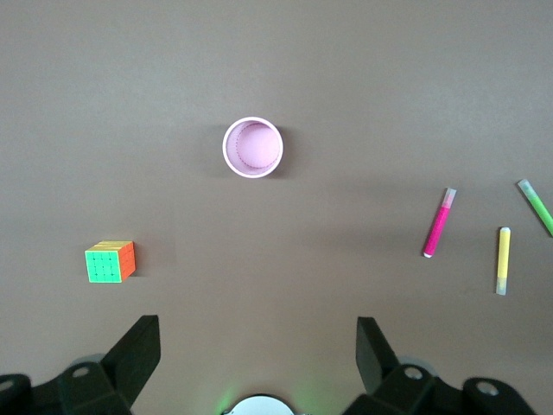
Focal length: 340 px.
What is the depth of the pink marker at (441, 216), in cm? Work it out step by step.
Real size ≈ 13.3 cm
Edge pixels: (427, 257), (451, 189)
Size in pixels = √((451 − 427)² + (257 − 189)²) = 72 px
Depth = focal length × real size ÷ size in pixels = 340 × 13.3 ÷ 72 = 62.8 cm
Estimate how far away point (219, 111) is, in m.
0.58
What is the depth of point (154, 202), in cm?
62.3
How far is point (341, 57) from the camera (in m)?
0.56
